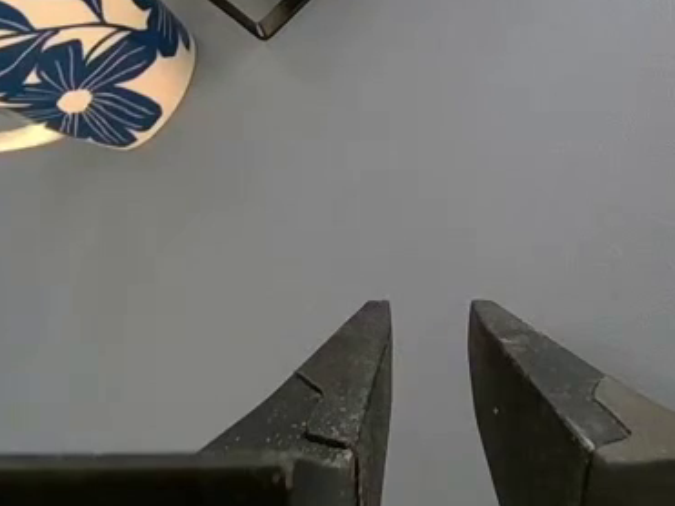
the surface at 546,308 depth from viewpoint: 13.9cm
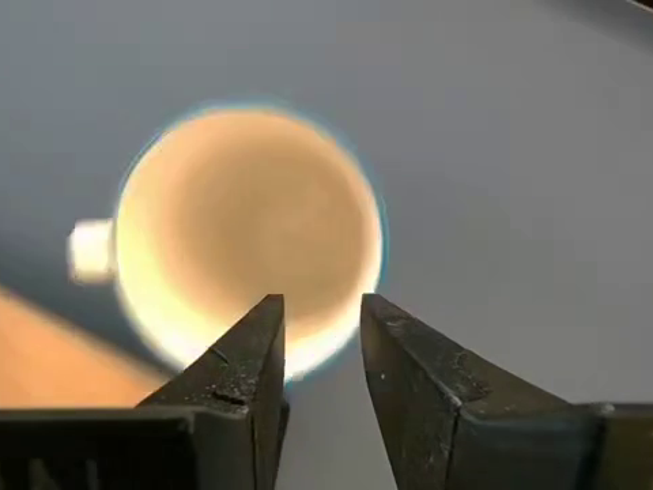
the surface at 497,302 depth from viewpoint: 24.5cm
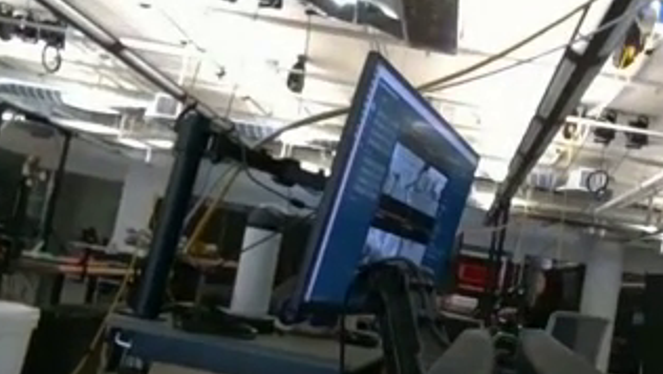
the surface at 376,5 depth from viewpoint: 393.4cm
